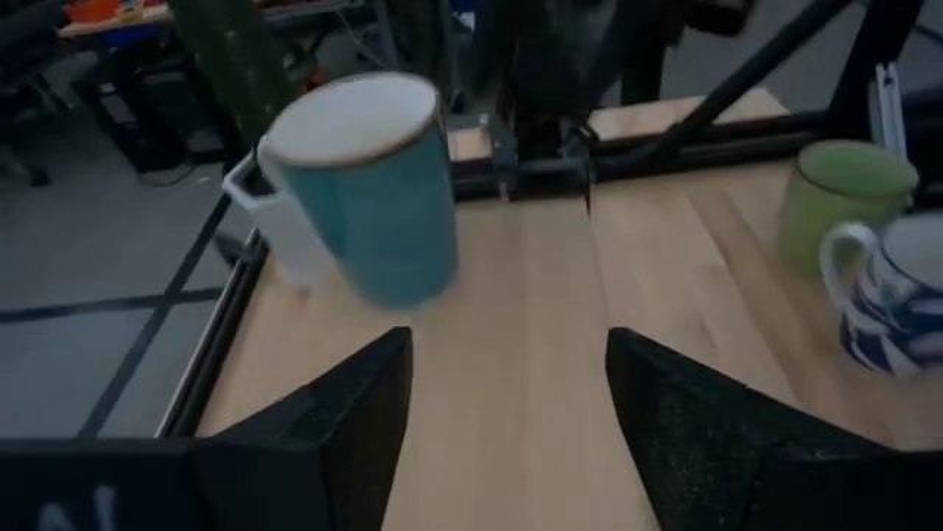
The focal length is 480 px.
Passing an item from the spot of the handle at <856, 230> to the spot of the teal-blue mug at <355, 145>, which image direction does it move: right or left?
Left

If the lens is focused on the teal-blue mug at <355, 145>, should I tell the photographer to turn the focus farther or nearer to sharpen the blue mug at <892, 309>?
Farther

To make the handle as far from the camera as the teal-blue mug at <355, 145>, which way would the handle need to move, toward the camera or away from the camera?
Toward the camera

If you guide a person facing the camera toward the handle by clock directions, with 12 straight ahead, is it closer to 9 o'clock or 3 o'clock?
9 o'clock

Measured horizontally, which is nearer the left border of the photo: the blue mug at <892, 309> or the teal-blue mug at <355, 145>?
The teal-blue mug

